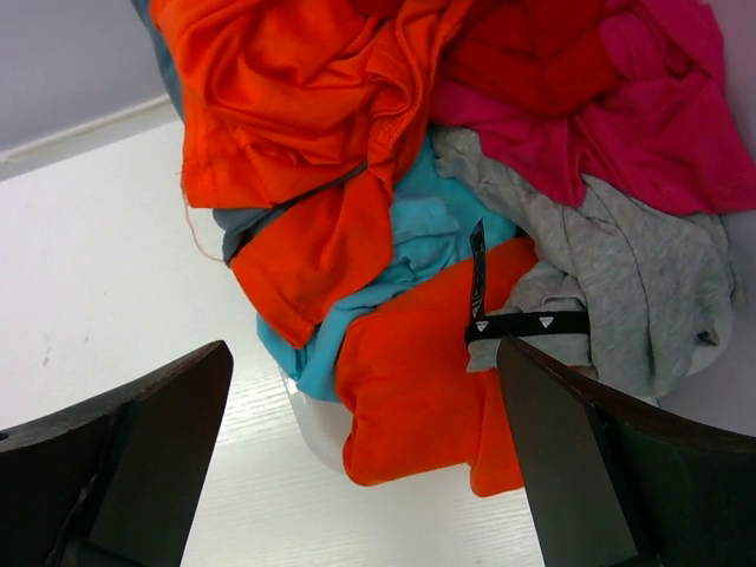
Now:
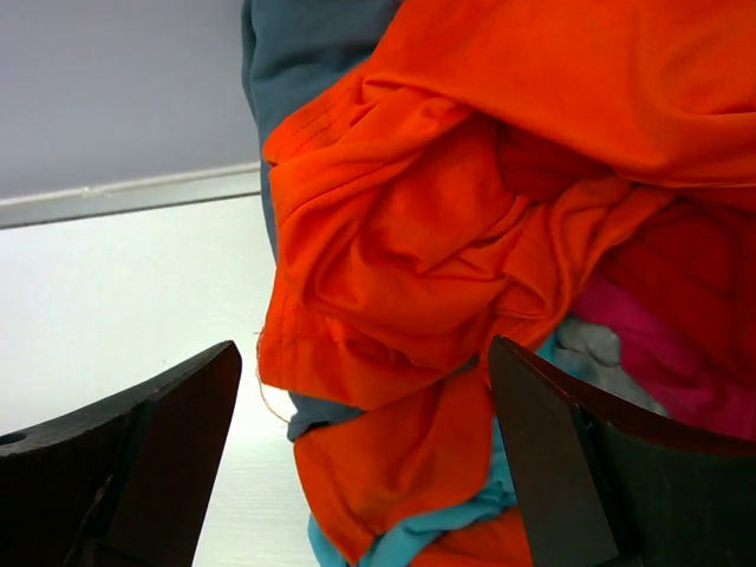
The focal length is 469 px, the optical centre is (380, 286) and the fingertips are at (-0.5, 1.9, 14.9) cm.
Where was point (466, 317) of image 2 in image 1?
[346, 113]
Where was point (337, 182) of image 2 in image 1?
[215, 7]
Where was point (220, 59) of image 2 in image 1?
out of view
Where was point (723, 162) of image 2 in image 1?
out of view
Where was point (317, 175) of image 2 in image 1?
[197, 4]
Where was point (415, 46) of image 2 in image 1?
out of view
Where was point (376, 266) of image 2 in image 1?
[262, 75]
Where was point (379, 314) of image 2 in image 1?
[272, 111]
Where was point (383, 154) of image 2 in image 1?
out of view
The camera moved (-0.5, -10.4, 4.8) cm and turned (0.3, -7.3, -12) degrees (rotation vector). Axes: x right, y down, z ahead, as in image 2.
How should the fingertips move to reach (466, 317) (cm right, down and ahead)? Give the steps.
Match in image 1: (346, 113)
Lens distortion: small
Without the rotation = (346, 113) rotated by (-0.3, 7.3, 12) degrees = (442, 118)
Disparity in y = 118 - 317 = -199 px
Pixels from centre = 118 - 286 = -168 px
Depth = (focal length * move down - pixels from centre * move ahead) / disparity = (469 * (-10.4) - (-168) * 4.8) / (-199) = (-4877.6 - (-806.4)) / (-199) = -4071.2 / (-199) = 20.5 cm
Right of the camera = (x - centre x) * depth / focal length = (466 - 380) * 20.5 / 469 = 3.8 cm
Down from the camera = (y - centre y) * depth / focal length = (317 - 286) * 20.5 / 469 = 1.4 cm
From the fingertips = (right, down, depth) - fingertips = (3.8, 1.4, 20.5) - (-0.5, 1.9, 14.9) = (4.3, -0.5, 5.6) cm
Would closing now pinch that exact spot? no
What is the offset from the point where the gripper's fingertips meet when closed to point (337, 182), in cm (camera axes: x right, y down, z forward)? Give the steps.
Match in image 1: (215, 7)
Lens distortion: small
Without the rotation = (215, 7) rotated by (-0.3, 7.3, 12) degrees = (338, -3)
Disparity in y = -3 - 182 = -185 px
Pixels from centre = -3 - 286 = -289 px
Depth = (focal length * move down - pixels from centre * move ahead) / disparity = (469 * (-10.4) - (-289) * 4.8) / (-185) = (-4877.6 - (-1387.2)) / (-185) = -3490.4 / (-185) = 18.9 cm
Right of the camera = (x - centre x) * depth / focal length = (337 - 380) * 18.9 / 469 = -1.7 cm
Down from the camera = (y - centre y) * depth / focal length = (182 - 286) * 18.9 / 469 = -4.2 cm
From the fingertips = (right, down, depth) - fingertips = (-1.7, -4.2, 18.9) - (-0.5, 1.9, 14.9) = (-1.2, -6.1, 4.0) cm
Would closing now pinch that exact spot? no
